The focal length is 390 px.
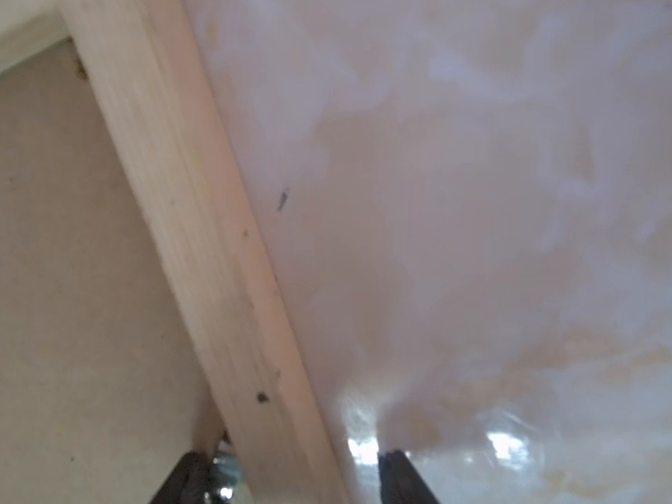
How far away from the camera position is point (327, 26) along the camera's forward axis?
0.259 feet

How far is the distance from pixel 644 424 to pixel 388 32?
100 millimetres

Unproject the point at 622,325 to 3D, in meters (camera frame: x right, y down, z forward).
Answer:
(0.061, 0.015, 0.093)

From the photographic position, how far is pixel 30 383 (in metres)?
0.098

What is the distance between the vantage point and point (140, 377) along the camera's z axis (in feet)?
0.317

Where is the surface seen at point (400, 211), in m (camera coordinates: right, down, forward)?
(0.014, -0.008, 0.087)

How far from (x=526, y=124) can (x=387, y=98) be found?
28 mm

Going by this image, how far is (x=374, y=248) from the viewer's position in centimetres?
8.9

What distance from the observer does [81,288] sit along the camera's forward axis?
0.091 m

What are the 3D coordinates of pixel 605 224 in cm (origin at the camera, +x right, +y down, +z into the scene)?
(5.5, -0.5, 8.7)

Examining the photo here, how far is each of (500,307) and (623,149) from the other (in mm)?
37

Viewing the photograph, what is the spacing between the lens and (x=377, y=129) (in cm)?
8.4

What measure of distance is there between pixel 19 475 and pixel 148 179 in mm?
100

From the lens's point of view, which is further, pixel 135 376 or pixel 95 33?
pixel 135 376

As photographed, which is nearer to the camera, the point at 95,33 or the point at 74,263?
the point at 95,33

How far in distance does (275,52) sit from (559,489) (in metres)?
0.117

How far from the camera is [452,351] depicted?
9.5 cm

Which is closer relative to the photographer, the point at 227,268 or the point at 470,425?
the point at 227,268

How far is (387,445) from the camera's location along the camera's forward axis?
10.2 centimetres

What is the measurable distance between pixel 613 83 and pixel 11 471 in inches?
6.91

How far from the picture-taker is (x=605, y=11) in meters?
0.078
